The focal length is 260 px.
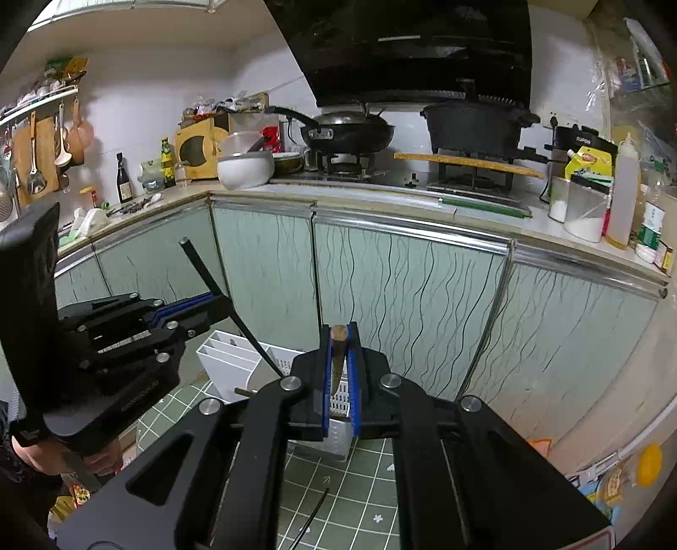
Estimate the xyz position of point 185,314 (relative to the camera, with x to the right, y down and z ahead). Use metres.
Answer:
(-0.095, 0.028, 0.143)

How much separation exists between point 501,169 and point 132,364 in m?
0.692

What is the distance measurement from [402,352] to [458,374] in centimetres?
16.4

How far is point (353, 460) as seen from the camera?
35.1 centimetres

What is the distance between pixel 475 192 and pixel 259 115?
0.979m

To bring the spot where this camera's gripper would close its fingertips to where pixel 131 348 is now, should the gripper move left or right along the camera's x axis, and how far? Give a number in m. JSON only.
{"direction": "left", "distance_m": 0.110}

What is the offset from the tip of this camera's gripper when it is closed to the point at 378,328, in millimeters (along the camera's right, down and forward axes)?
(109, 113, 526)

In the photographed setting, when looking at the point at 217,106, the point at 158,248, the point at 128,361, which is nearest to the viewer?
the point at 128,361

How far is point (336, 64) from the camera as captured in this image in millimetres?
782

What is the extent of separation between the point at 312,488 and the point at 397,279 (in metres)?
0.453

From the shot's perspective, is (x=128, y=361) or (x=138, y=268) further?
(x=138, y=268)

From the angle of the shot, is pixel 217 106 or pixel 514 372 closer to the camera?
pixel 514 372

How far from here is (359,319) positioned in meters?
0.678

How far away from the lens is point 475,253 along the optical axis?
445mm

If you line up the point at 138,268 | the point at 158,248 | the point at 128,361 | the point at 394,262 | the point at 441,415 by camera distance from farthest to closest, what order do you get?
the point at 158,248 → the point at 138,268 → the point at 394,262 → the point at 128,361 → the point at 441,415

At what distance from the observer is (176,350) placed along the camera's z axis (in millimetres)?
117

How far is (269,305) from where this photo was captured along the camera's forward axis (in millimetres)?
875

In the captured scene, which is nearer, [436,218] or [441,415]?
[441,415]

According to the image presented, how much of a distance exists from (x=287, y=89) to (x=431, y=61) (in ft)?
2.554

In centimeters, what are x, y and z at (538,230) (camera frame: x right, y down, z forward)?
(37.4, -7.4, 36.9)

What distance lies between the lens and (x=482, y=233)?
1.385 feet

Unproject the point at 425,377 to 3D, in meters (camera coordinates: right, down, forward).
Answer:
(0.243, 0.290, 0.637)

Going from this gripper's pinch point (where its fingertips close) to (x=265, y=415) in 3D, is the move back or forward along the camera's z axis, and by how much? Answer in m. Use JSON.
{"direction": "back", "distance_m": 0.065}

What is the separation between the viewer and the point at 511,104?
24.05 inches

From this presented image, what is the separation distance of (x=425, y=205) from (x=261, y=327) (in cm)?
76.3

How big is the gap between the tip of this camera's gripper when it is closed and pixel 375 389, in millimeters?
50

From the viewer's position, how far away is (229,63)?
1139 mm
